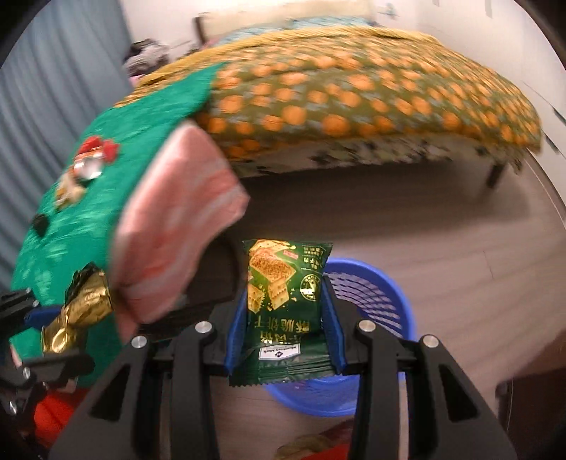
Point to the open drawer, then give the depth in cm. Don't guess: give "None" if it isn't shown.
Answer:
None
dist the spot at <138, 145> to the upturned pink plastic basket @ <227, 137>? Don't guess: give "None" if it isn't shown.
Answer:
None
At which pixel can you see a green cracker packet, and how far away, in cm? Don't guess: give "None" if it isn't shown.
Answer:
<287, 283>, 10.5 centimeters
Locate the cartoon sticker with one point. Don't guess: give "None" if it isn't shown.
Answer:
None
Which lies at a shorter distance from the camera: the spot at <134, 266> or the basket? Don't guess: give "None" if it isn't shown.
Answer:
Looks like the spot at <134, 266>.
